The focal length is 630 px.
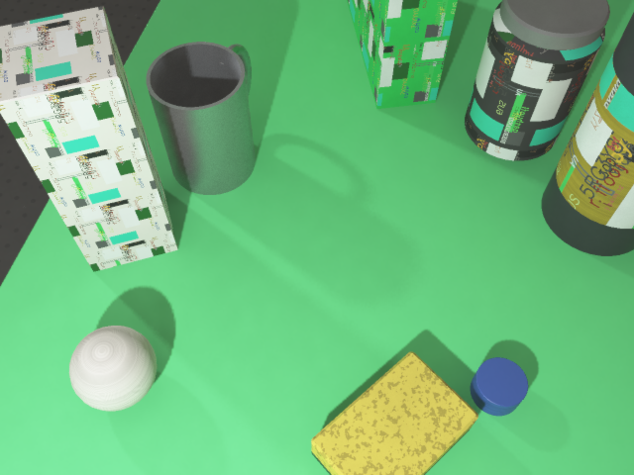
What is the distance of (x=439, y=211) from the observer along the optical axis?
1.766 feet

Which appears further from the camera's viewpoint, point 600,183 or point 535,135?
point 535,135

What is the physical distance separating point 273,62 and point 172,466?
401 millimetres

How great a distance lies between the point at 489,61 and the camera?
19.94 inches

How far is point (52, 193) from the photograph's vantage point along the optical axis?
417 millimetres

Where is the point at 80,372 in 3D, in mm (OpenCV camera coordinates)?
(-153, 87, 404)

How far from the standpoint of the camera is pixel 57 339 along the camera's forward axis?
1.548 feet

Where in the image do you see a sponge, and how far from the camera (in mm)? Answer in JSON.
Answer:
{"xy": [395, 425], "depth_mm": 409}

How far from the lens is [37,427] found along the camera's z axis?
0.43 m

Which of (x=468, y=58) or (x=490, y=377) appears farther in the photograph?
(x=468, y=58)

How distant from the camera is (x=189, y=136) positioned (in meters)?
0.48

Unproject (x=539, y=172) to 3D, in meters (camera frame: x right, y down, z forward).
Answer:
(0.197, -0.058, 0.562)

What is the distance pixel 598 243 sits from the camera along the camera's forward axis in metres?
0.50

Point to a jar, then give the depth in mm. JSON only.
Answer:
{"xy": [532, 73], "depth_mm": 481}

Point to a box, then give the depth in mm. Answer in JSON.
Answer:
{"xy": [83, 134], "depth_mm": 385}

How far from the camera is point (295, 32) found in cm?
66.6

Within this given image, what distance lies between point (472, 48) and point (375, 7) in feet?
0.48

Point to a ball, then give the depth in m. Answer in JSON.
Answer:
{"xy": [113, 368], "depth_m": 0.402}

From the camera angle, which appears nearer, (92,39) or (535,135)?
(92,39)

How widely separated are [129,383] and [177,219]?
0.551 feet

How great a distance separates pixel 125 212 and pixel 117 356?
4.29 inches
